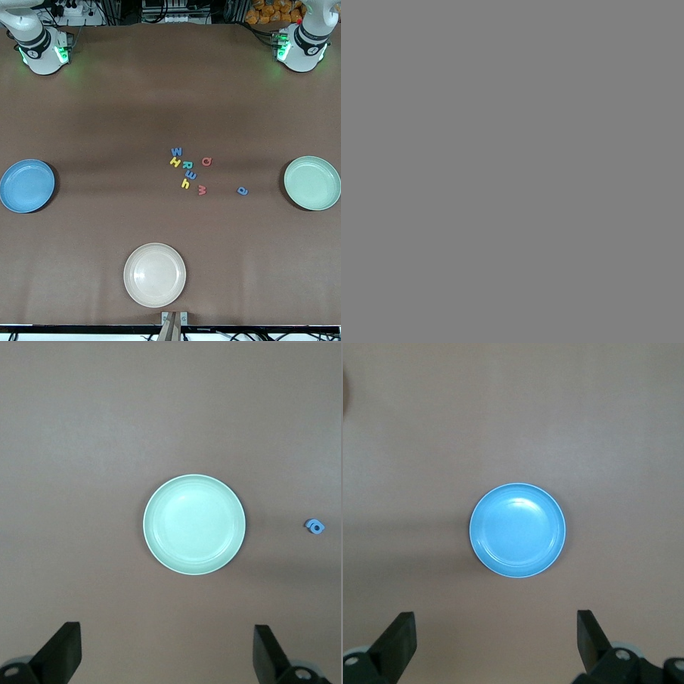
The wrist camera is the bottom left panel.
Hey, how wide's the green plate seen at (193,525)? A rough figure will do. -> 8 inches
